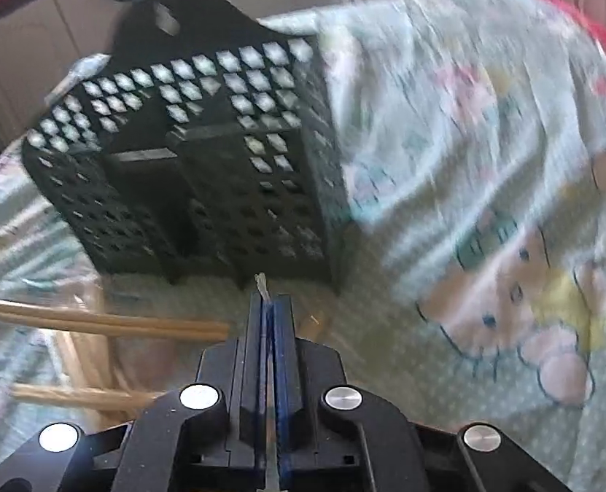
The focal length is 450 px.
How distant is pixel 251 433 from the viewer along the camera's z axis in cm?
7.6

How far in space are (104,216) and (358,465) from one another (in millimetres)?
231

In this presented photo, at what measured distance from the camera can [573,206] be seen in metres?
0.244

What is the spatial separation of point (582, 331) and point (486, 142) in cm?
16.7

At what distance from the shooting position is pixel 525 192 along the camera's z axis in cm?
26.3

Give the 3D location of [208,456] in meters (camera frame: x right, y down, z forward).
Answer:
(-0.016, 0.037, 0.071)

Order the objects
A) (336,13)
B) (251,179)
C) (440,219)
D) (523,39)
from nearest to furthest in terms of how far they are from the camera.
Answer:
(251,179) < (440,219) < (523,39) < (336,13)

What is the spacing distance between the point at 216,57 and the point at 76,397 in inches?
8.07

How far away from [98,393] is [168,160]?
4.97 inches

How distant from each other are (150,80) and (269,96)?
0.256 feet

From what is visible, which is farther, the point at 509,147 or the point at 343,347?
the point at 509,147

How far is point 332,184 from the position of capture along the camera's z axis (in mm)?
239

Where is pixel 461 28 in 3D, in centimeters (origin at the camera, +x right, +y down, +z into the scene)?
(18.9, -24.7, 45.3)

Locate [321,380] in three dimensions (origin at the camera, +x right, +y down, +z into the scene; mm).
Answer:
(4, 28, 92)

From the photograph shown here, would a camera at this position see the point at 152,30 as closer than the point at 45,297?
Yes

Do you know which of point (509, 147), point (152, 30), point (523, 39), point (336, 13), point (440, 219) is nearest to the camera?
point (152, 30)

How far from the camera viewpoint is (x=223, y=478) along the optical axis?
69mm

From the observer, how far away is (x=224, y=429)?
7.7 cm

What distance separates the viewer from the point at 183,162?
20.4cm

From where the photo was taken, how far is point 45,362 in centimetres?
25.1

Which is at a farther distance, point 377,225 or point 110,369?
point 377,225

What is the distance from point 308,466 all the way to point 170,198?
196mm

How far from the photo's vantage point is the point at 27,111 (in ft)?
4.434
